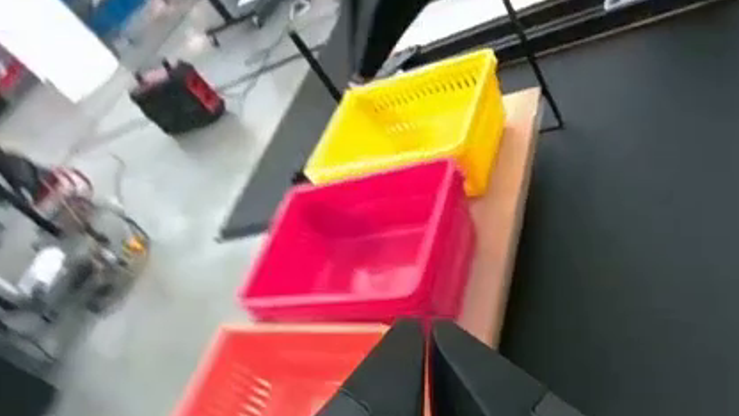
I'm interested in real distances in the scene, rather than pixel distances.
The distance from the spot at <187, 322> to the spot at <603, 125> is 210 centimetres.
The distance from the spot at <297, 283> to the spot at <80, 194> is 358 centimetres.
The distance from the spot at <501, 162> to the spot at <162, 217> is 290 centimetres.
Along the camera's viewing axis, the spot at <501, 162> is 47 centimetres out.
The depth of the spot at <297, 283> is 45 centimetres.
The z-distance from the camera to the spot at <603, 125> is 50 centimetres.
